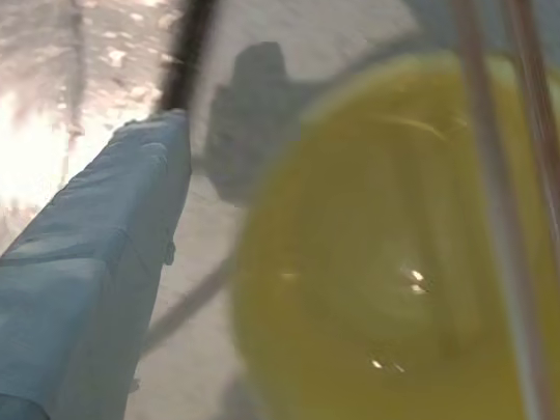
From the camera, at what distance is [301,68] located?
22.1cm

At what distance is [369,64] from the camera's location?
0.222 meters

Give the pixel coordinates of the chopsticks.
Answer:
(553, 185)

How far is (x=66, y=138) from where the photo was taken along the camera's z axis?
16.52 inches

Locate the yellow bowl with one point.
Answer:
[367,307]

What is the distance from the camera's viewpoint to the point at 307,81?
0.728ft

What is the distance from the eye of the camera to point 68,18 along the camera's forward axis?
0.415 meters
